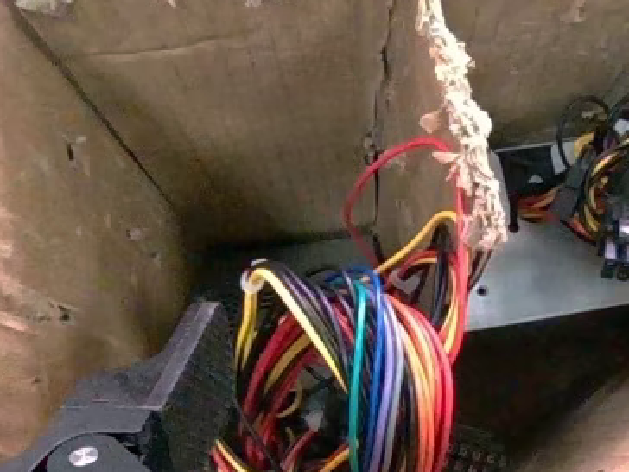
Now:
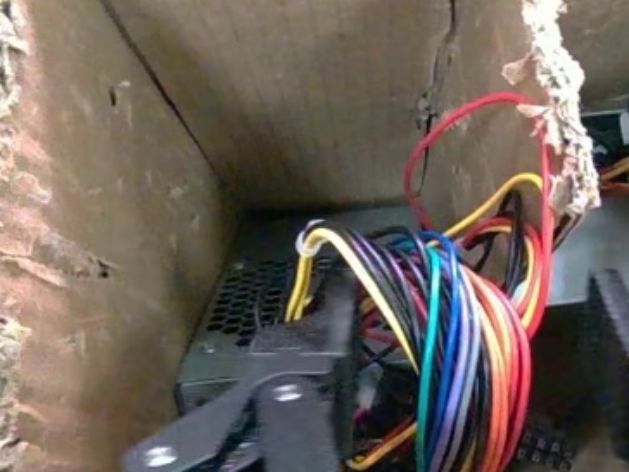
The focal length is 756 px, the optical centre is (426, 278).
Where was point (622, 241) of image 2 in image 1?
[559, 264]
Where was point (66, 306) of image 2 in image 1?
[28, 350]
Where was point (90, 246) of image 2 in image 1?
[51, 292]
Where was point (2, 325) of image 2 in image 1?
out of view
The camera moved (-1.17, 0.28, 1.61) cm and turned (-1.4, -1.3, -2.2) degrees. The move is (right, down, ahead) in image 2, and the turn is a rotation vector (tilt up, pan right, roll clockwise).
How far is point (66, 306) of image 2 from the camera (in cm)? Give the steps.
In image 1: (28, 350)
Lens distortion: small
Corrected for the turn = (28, 350) rotated by (1.4, 1.3, 2.2) degrees = (48, 316)
Parallax in x = 48 − 66 = -18 px
Pixels from centre = 48 − 426 = -378 px
Depth = (focal length × move right − pixels from centre × move ahead) / parallax = (756 × (-1.17) − (-378) × 1.61) / (-18) = (-884.52 − (-608.58)) / (-18) = -275.94 / (-18) = 15.3 cm
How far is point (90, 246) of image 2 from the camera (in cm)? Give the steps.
In image 1: (51, 292)
Lens distortion: small
Corrected for the turn = (51, 292) rotated by (1.4, 1.3, 2.2) degrees = (72, 260)
Parallax in x = 72 − 90 = -18 px
Pixels from centre = 72 − 426 = -354 px
Depth = (focal length × move right − pixels from centre × move ahead) / parallax = (756 × (-1.17) − (-354) × 1.61) / (-18) = (-884.52 − (-569.94)) / (-18) = -314.58 / (-18) = 17.5 cm
